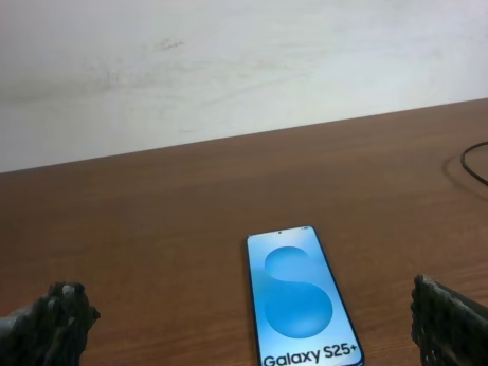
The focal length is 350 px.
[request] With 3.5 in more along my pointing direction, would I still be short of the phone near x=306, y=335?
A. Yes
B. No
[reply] A.
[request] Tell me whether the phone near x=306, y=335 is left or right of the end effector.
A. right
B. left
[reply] A.
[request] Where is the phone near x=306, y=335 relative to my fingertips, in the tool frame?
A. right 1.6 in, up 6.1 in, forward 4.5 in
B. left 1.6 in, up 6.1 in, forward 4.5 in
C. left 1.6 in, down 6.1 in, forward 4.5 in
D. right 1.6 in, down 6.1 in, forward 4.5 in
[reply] D.
